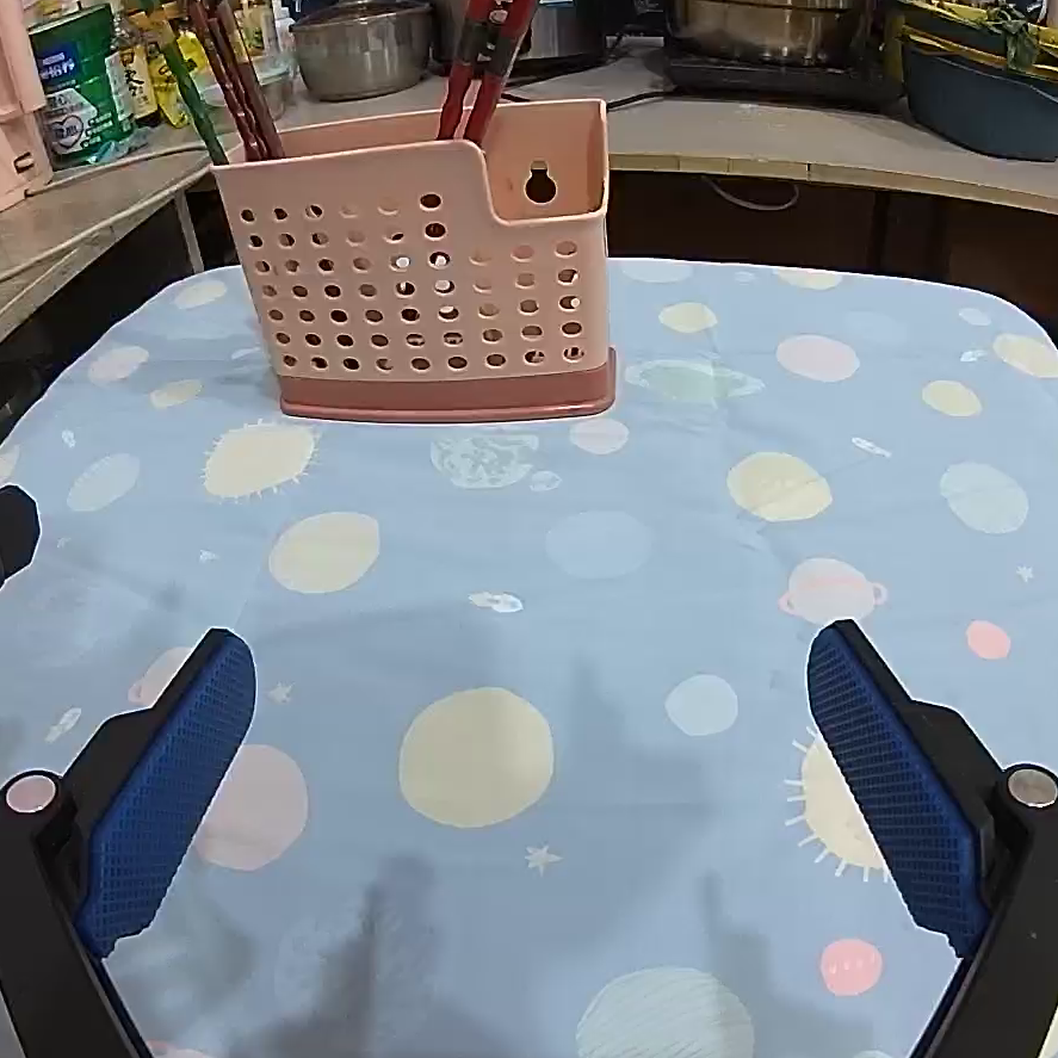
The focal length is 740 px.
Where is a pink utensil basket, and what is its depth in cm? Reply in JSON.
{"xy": [420, 279], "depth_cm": 33.5}
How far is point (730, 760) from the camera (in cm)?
22.3
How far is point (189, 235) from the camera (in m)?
0.705
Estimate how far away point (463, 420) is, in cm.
37.8
